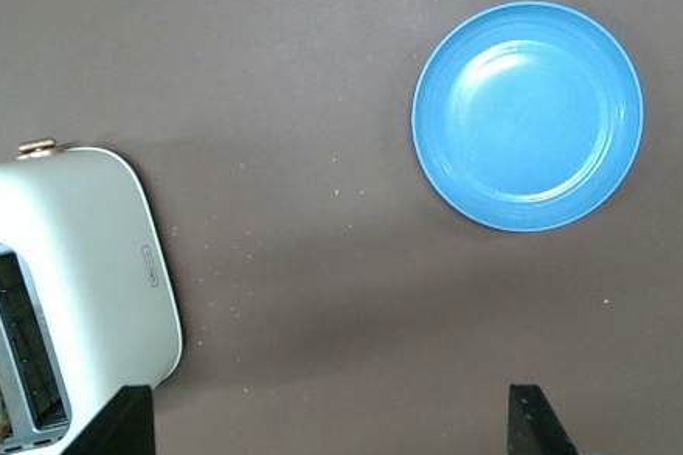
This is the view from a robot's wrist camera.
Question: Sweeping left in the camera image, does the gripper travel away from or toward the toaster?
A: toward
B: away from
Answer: A

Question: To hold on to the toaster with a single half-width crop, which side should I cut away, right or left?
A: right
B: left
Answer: A

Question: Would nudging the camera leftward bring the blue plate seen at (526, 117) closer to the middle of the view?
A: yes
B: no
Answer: B

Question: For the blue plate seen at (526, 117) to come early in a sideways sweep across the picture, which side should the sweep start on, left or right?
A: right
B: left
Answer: A

